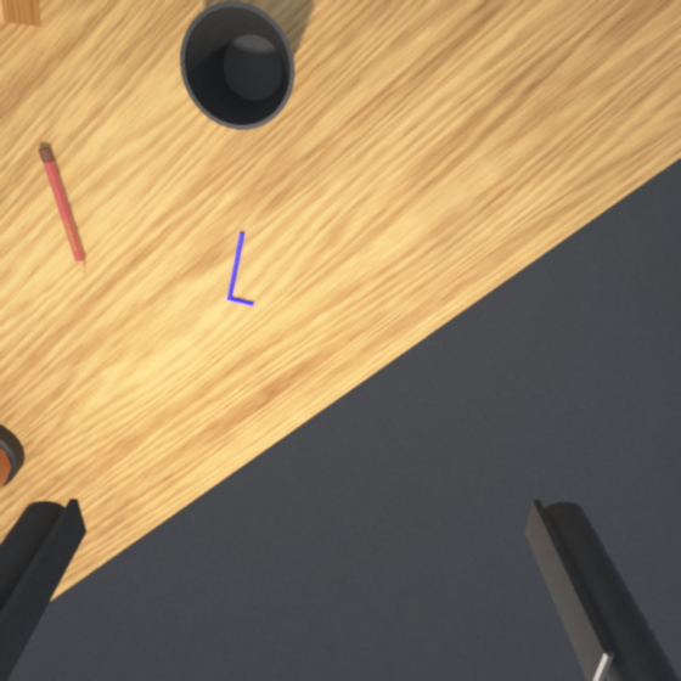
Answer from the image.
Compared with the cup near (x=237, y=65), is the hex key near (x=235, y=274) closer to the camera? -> No
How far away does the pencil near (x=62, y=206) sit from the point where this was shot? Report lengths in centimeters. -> 45
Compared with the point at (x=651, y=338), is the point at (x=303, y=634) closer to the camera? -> No
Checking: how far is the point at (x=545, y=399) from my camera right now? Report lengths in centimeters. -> 157
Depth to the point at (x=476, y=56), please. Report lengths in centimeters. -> 42
